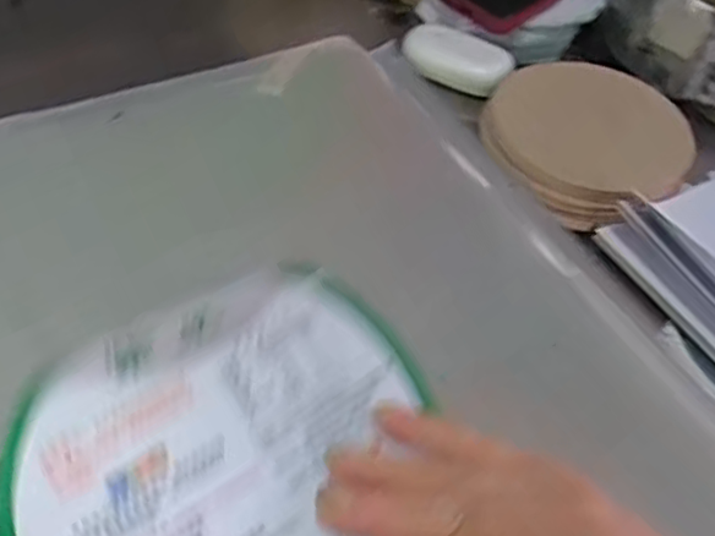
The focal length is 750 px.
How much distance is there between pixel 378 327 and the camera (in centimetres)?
28.8

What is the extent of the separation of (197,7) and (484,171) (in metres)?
0.342

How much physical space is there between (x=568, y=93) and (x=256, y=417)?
47.2 cm

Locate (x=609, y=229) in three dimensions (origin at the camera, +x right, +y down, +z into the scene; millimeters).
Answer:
(178, -27, 532)

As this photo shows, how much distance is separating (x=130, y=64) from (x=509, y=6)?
40.4 centimetres

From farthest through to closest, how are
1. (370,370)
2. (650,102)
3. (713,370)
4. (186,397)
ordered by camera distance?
1. (650,102)
2. (713,370)
3. (370,370)
4. (186,397)

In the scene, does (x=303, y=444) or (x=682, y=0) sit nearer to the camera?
(x=303, y=444)

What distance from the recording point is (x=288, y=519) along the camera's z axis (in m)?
0.245

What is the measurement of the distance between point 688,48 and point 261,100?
1.146ft

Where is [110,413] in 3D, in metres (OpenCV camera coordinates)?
(-0.081, 0.048, 0.246)

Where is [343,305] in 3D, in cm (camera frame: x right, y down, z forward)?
(-0.5, 1.4, 28.6)

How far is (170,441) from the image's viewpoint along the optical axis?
0.250m

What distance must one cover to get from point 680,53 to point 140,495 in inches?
22.33

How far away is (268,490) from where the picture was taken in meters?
0.251

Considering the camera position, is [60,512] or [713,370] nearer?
[60,512]

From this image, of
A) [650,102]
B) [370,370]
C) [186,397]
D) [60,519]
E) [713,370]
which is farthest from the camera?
[650,102]

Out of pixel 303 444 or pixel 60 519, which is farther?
pixel 303 444

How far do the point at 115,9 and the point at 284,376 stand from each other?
564 millimetres

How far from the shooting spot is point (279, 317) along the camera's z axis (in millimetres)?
276

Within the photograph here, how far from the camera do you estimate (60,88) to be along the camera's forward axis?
708 mm

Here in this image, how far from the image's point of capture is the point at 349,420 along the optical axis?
27.6 centimetres

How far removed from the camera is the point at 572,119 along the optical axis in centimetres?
63.7

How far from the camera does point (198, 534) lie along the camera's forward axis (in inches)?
9.17
